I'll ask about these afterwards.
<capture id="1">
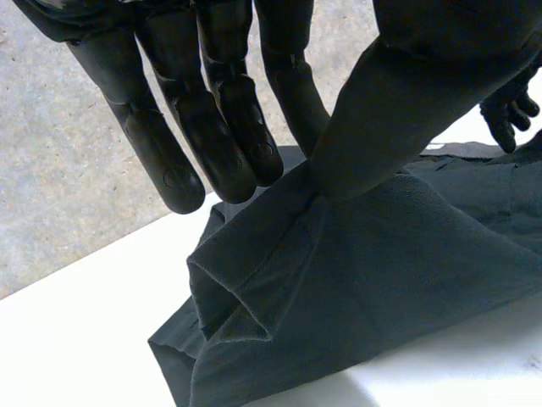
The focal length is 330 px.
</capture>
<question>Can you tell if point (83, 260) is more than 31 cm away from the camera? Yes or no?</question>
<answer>Yes.</answer>
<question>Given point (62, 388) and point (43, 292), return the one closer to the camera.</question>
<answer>point (62, 388)</answer>
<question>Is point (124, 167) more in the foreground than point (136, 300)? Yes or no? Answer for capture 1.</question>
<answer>No.</answer>
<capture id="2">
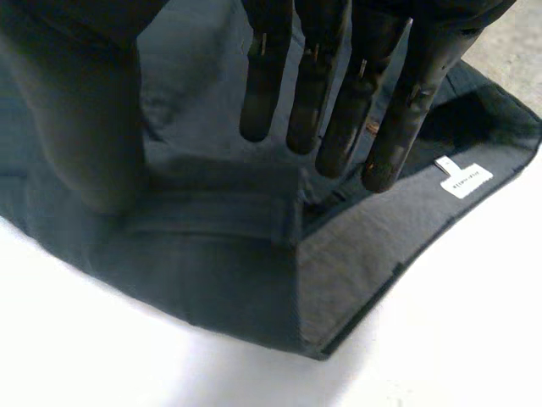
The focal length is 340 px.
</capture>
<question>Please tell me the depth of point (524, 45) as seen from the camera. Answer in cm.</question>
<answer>48.8</answer>
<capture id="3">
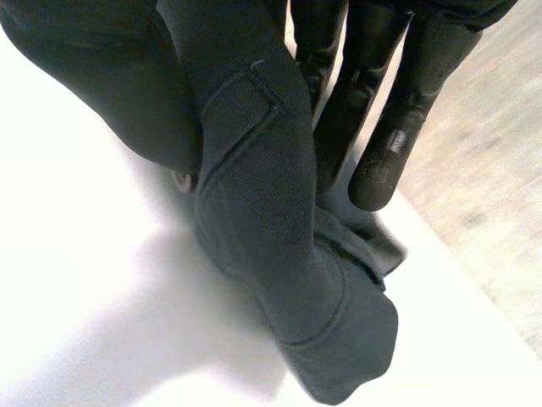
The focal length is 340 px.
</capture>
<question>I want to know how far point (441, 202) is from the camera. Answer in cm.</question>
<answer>54.9</answer>
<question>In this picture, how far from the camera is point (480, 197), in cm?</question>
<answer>51.4</answer>
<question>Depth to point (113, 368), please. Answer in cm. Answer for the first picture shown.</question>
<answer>36.9</answer>
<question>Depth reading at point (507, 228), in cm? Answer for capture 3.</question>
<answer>49.7</answer>
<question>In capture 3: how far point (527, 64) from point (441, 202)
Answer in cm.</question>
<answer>22.6</answer>
